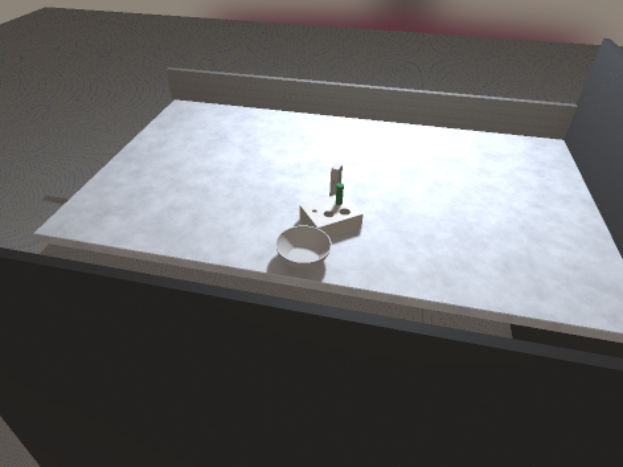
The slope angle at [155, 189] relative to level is 0 deg.
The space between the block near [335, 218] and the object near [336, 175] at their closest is 0.8 in.
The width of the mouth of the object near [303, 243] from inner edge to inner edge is 5.1 in.
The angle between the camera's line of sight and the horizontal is 41 deg.
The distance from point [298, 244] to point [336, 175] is 9.1 in.
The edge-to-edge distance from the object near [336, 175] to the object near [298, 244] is 7.1 in.
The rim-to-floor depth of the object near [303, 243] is 1.8 in.
